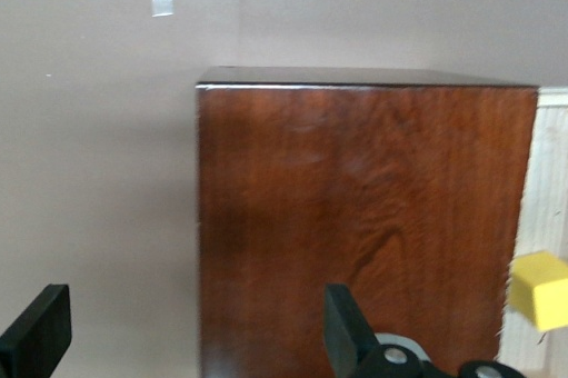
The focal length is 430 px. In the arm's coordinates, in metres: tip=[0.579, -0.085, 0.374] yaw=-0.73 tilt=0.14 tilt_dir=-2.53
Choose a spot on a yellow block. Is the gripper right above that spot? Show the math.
Yellow block: pixel (544, 285)
Spot straight below the gripper: (217, 163)
Offset right in the image ≈ 0.298 m
Offset up in the image ≈ -0.138 m
Image right, in the arm's axes = (cos(yaw), sin(yaw)) = (cos(-0.73), sin(-0.73)) = (0.745, -0.667)
Image up, in the arm's axes = (-sin(yaw), cos(yaw)) = (0.667, 0.745)
Move = offset right × image right + offset up × image up = 0.298 × (0.745, -0.667) + (-0.138) × (0.667, 0.745) = (0.130, -0.302) m
Target = tip + move = (0.579, -0.085) + (0.130, -0.302) = (0.709, -0.387) m
Distance to move = √(0.130² + (-0.302)²) = 0.329 m
Lined up (within 0.02 m)? 0.329 ≥ 0.02, so no
